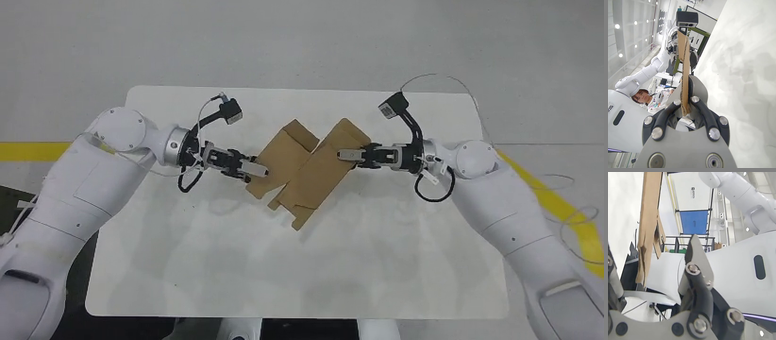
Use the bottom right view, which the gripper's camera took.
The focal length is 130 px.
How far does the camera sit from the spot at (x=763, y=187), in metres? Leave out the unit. 4.941
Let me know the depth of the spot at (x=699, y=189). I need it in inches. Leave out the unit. 135.8
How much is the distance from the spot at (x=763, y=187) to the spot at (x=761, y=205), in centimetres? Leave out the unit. 536.5
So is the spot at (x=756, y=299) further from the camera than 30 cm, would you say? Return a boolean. true
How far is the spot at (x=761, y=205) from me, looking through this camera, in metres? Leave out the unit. 0.554
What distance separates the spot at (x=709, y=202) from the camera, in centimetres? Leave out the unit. 378.0
